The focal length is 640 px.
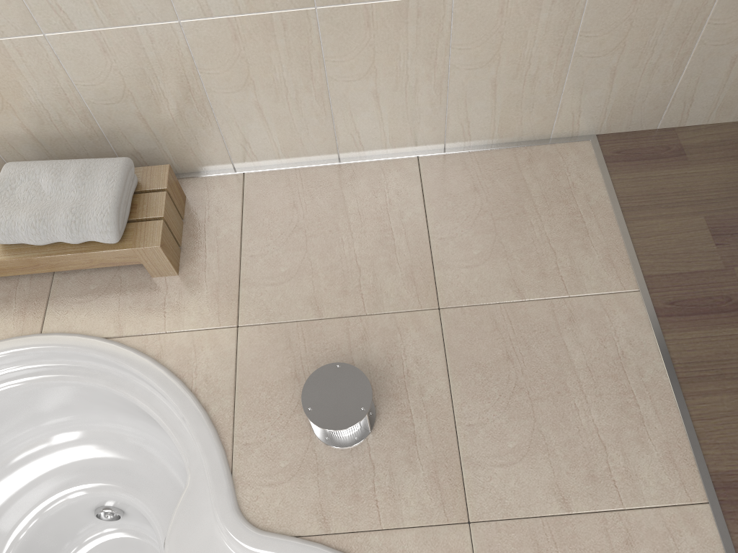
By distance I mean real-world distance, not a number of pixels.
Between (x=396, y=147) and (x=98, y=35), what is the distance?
31.4 inches

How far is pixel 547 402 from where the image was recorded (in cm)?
144

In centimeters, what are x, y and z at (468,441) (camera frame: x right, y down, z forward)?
(22, 36, 140)

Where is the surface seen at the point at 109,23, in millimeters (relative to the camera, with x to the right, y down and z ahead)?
(-568, -555, 1401)

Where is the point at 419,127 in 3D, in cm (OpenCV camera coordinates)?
(14, -41, 174)

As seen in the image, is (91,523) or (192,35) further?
(91,523)

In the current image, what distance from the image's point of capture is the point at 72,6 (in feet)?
4.46

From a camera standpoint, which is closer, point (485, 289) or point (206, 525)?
point (206, 525)

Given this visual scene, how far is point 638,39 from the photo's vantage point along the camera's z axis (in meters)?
1.54

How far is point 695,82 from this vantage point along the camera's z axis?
1.67 m

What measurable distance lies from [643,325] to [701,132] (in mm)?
661

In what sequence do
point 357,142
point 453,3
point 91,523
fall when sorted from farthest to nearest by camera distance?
point 91,523 > point 357,142 > point 453,3

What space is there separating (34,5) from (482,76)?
103cm

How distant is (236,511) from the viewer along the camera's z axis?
4.40 feet

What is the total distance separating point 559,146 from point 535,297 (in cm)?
50

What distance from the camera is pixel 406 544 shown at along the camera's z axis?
130 centimetres

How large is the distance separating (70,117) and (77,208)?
279 millimetres

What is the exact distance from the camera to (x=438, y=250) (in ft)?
5.44

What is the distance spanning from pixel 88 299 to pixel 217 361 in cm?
40

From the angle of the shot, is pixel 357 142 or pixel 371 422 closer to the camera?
pixel 371 422

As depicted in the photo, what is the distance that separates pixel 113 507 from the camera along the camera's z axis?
1863 mm

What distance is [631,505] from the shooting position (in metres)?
1.31

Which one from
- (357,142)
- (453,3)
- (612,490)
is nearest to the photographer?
(612,490)
